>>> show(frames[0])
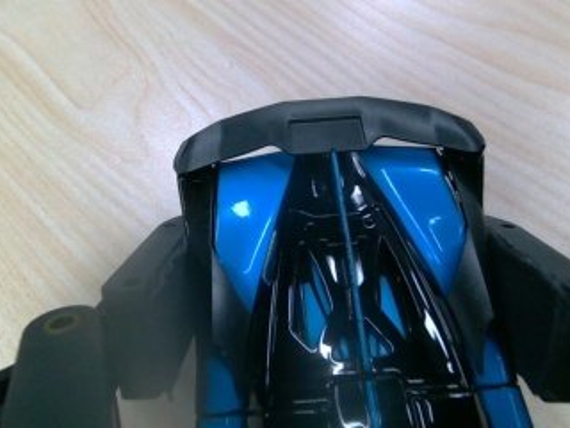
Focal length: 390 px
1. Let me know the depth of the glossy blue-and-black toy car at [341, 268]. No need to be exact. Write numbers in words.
seven centimetres
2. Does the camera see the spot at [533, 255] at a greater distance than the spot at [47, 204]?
no
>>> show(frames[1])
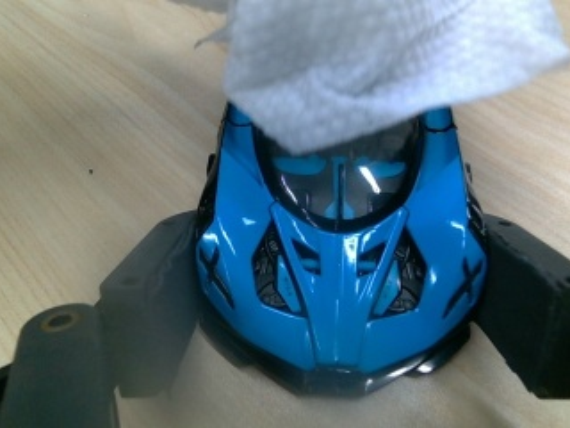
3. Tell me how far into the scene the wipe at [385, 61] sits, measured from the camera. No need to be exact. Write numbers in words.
nine centimetres
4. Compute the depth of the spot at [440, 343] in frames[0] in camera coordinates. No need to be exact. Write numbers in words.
seven centimetres
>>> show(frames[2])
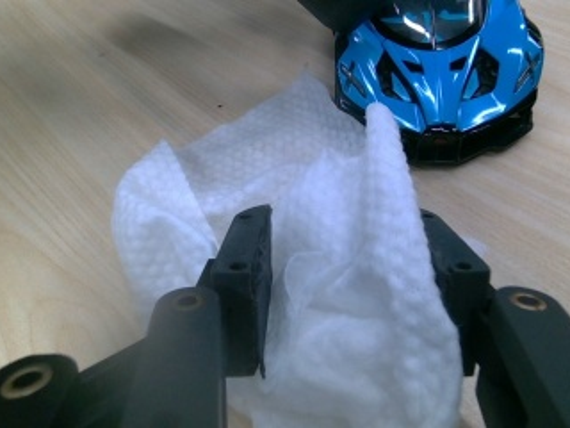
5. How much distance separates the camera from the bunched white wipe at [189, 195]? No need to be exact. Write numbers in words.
eleven centimetres
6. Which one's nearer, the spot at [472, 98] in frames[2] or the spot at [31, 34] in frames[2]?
the spot at [472, 98] in frames[2]
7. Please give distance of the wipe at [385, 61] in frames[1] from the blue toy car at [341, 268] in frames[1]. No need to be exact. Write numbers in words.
five centimetres
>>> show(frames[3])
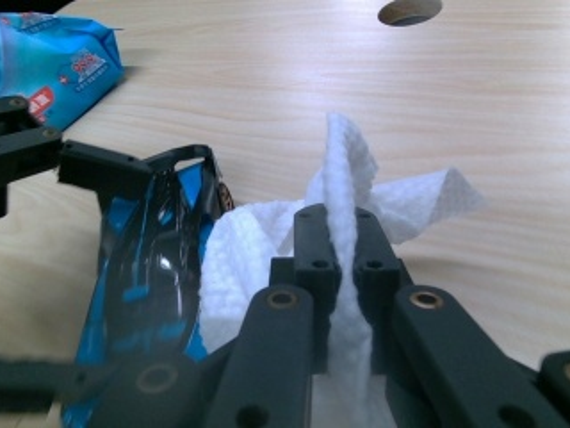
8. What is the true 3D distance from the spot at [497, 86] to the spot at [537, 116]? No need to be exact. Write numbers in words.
three centimetres
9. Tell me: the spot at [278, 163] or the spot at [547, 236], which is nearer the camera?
the spot at [547, 236]
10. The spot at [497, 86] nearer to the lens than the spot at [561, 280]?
no
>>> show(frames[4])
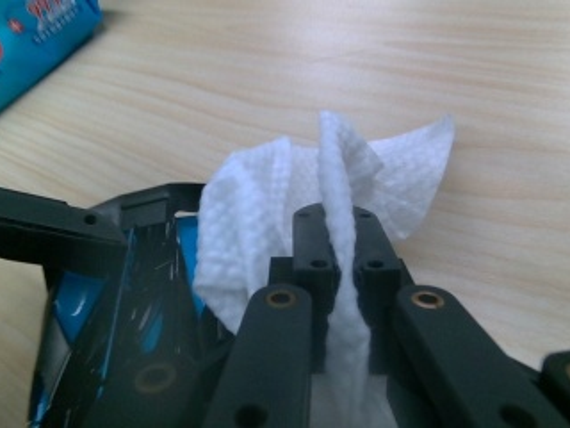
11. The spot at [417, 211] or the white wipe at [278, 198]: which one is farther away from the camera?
the spot at [417, 211]
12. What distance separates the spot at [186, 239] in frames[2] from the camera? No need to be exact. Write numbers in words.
ten centimetres
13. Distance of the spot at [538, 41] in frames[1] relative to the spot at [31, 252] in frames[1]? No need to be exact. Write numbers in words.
fourteen centimetres
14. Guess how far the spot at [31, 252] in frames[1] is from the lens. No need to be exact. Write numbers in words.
eleven centimetres
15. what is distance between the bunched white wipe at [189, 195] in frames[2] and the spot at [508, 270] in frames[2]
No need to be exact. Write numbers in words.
nine centimetres
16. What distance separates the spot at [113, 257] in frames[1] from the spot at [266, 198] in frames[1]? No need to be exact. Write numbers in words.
six centimetres
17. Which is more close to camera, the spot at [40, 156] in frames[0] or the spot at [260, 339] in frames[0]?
the spot at [260, 339] in frames[0]
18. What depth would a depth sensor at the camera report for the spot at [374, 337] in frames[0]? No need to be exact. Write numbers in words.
seven centimetres
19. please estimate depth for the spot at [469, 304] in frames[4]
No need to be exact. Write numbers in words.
eleven centimetres
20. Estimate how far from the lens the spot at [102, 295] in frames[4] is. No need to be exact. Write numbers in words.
eleven centimetres
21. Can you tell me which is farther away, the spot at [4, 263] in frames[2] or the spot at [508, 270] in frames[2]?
the spot at [4, 263] in frames[2]
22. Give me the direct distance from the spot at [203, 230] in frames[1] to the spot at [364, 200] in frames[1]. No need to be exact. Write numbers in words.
four centimetres
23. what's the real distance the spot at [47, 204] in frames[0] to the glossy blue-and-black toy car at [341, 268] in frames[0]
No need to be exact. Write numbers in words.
ten centimetres
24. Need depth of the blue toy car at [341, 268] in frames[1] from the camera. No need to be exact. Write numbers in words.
eight centimetres
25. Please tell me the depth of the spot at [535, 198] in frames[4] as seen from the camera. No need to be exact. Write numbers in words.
thirteen centimetres
